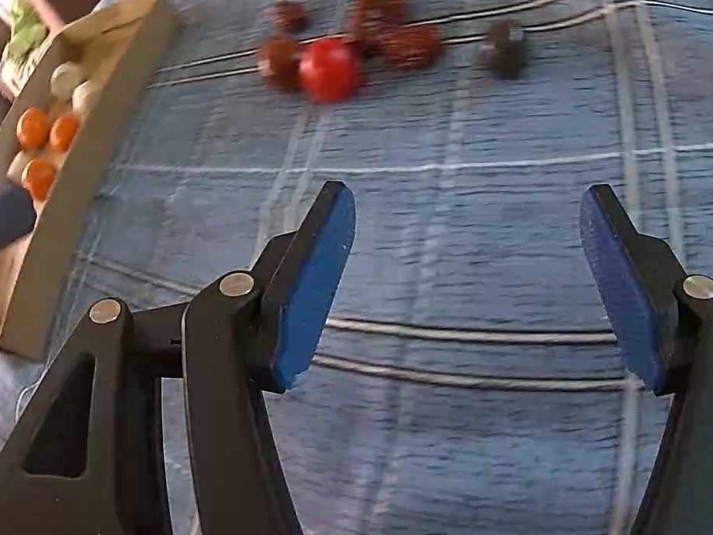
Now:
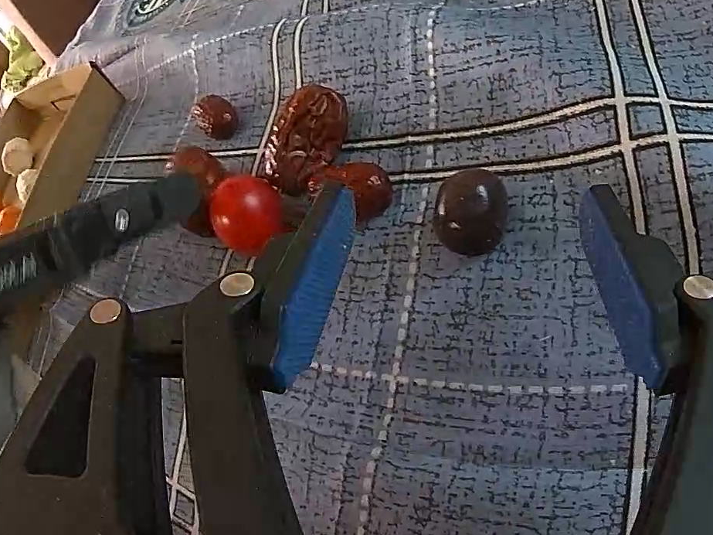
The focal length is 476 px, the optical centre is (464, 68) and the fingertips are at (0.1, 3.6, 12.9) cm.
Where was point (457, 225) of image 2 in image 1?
[498, 51]
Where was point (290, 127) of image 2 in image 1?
[366, 7]
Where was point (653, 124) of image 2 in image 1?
out of view
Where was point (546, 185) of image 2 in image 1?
[555, 37]
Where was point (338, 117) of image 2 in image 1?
[404, 2]
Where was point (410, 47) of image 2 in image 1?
out of view
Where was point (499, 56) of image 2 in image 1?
out of view
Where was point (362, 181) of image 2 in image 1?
[425, 37]
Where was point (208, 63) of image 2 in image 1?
out of view
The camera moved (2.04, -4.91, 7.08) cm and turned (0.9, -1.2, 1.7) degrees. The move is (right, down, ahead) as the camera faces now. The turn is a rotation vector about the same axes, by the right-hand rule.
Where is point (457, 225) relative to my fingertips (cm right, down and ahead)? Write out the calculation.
In image 1: (498, 51)
Lens distortion: small
Corrected for the turn = (498, 51) rotated by (-0.9, 1.2, -1.7) degrees = (508, 57)
Parallax in y = 57 - 225 = -168 px
Pixels from centre = 57 - 68 = -11 px
Depth = (focal length * move down - pixels from centre * move ahead) / parallax = (476 * (-4.91) - (-11) * 7.08) / (-168) = (-2337.16 - (-77.88)) / (-168) = -2259.28 / (-168) = 13.4 cm
Right of the camera = (x - centre x) * depth / focal length = (457 - 464) * 13.4 / 476 = -0.2 cm
Down from the camera = (y - centre y) * depth / focal length = (225 - 68) * 13.4 / 476 = 4.4 cm
From the fingertips = (right, down, depth) - fingertips = (-0.2, 4.4, 13.4) - (0.1, 3.6, 12.9) = (-0.3, 0.8, 0.5) cm
Is that point where the fingertips would close? maybe
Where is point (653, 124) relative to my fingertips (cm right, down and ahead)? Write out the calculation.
In image 1: out of view, so can't triangulate
Estimated depth ~ 13.5 cm
Right of the camera ~ 5.7 cm
Down from the camera ~ 1.7 cm
From the fingertips = (right, down, depth) - fingertips = (5.7, 1.7, 13.5) - (0.1, 3.6, 12.9) = (5.6, -1.9, 0.6) cm
Is that point where the fingertips would close? no
